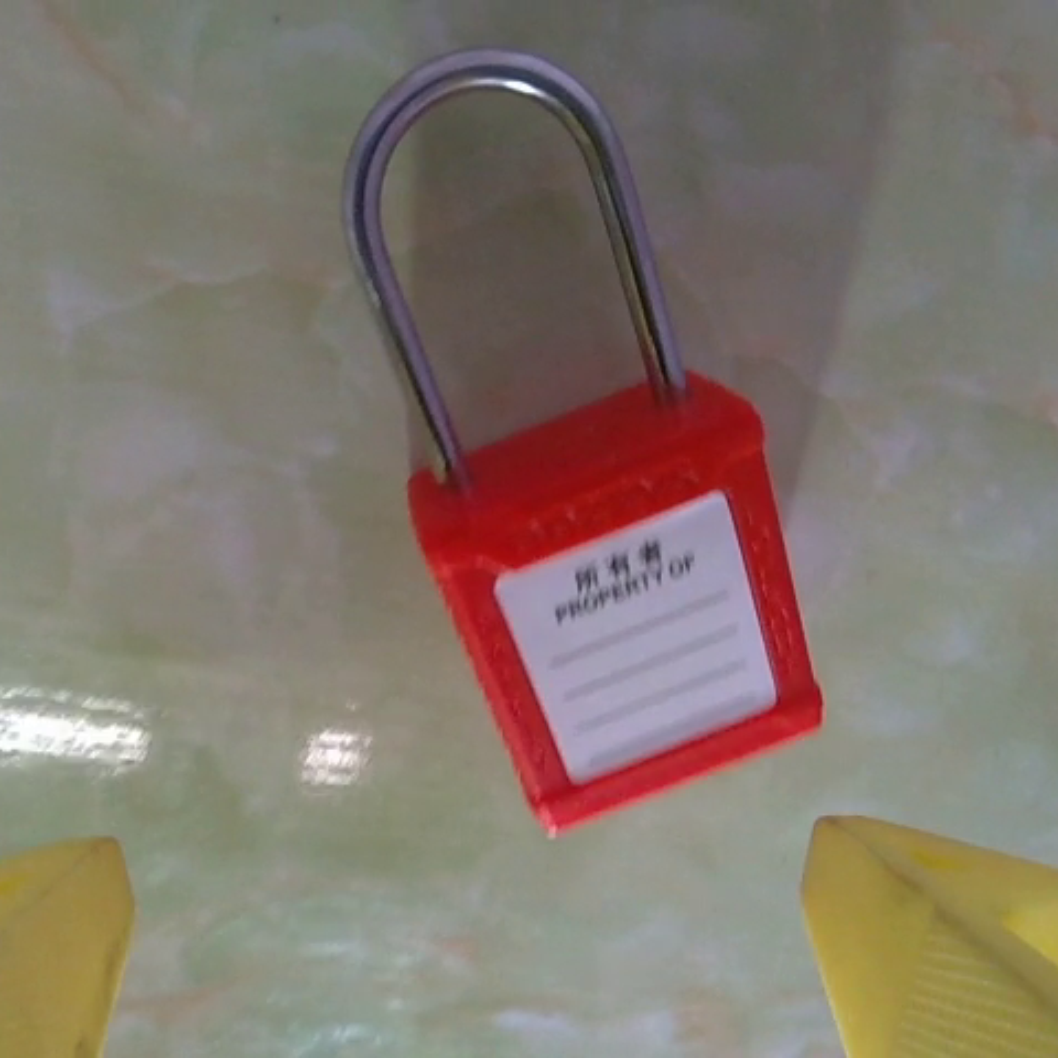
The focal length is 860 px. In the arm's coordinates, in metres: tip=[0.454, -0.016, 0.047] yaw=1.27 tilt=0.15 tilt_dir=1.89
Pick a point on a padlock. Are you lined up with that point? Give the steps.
Padlock: pixel (602, 545)
Where the gripper would land: (435, 713)
Error right in the image: about 0.017 m
Error up in the image: about 0.033 m
Image right, in the arm's axes = (cos(yaw), sin(yaw)) = (cos(1.27), sin(1.27)) = (0.296, 0.955)
Image up, in the arm's axes = (-sin(yaw), cos(yaw)) = (-0.955, 0.296)
Move = error right * image right + error up * image up = 0.017 * (0.296, 0.955) + 0.033 * (-0.955, 0.296) = (-0.026, 0.026) m
Target = tip + move = (0.454, -0.016) + (-0.026, 0.026) = (0.428, 0.010) m
Distance to move = sqrt((-0.026)^2 + 0.026^2) = 0.037 m
Lined up (within 0.02 m)? 0.037 >= 0.02, so no
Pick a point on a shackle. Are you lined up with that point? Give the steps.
Shackle: pixel (466, 71)
Where the gripper would land: (435, 713)
Error right in the image: about 0.005 m
Error up in the image: about 0.080 m
Image right, in the arm's axes = (cos(yaw), sin(yaw)) = (cos(1.27), sin(1.27)) = (0.296, 0.955)
Image up, in the arm's axes = (-sin(yaw), cos(yaw)) = (-0.955, 0.296)
Move = error right * image right + error up * image up = 0.005 * (0.296, 0.955) + 0.080 * (-0.955, 0.296) = (-0.075, 0.028) m
Target = tip + move = (0.454, -0.016) + (-0.075, 0.028) = (0.379, 0.012) m
Distance to move = sqrt((-0.075)^2 + 0.028^2) = 0.080 m
Lined up (within 0.02 m)? 0.080 >= 0.02, so no
